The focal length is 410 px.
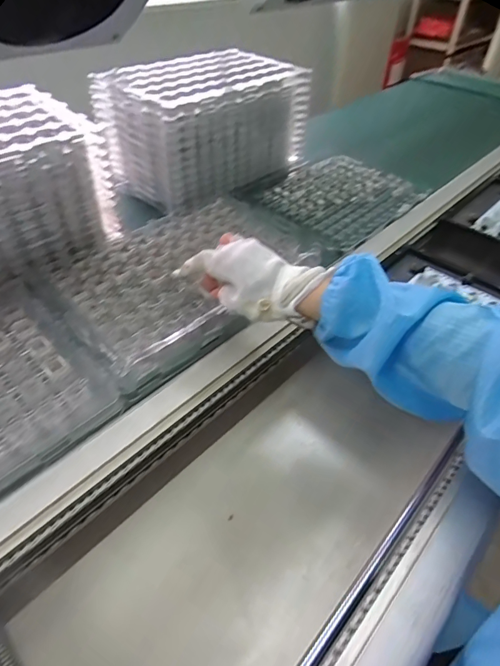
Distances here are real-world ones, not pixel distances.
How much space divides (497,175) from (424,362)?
790 millimetres

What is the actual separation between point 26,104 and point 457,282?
66.8cm

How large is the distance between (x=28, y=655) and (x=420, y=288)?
50.1 centimetres

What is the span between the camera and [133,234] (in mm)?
589

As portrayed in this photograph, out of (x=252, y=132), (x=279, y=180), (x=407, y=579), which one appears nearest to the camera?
(x=407, y=579)

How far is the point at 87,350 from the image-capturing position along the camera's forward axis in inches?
17.52

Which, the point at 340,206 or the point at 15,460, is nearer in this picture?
the point at 15,460

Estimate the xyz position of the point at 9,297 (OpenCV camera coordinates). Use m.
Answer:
(-0.289, -0.043, 0.492)

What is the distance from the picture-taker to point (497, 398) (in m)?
0.320

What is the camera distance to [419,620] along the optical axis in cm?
31.1

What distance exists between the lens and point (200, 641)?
0.388 m

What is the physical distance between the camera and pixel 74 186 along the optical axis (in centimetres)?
54.1

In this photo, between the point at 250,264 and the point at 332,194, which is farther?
the point at 332,194

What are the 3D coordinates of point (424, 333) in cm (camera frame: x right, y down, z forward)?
(15.5, 0.0, 36.5)

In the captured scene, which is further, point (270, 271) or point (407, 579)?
point (270, 271)

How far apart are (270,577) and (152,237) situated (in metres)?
0.455

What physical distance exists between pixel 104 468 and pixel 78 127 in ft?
1.368

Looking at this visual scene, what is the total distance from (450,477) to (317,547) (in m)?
0.165

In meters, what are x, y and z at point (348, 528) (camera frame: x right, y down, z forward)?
(0.114, 0.226, 0.472)

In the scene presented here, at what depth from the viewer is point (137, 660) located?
14.88 inches

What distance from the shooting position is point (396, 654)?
0.968 ft

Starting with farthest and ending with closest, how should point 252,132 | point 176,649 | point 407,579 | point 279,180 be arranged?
point 279,180 → point 252,132 → point 176,649 → point 407,579

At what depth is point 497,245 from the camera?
2.451 ft
